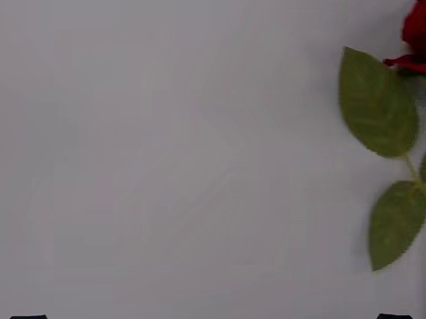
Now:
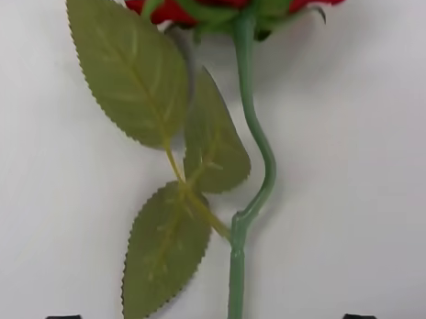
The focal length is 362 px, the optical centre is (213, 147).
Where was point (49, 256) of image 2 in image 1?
out of view
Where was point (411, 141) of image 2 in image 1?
out of view
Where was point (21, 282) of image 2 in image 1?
out of view
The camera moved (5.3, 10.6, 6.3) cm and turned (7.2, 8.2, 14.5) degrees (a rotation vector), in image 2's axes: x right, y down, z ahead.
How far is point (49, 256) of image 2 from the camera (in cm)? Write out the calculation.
In image 1: out of view, so can't triangulate
Estimated depth ≈ 15.6 cm
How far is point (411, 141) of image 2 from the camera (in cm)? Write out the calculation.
In image 1: out of view, so can't triangulate
Estimated depth ≈ 16.3 cm
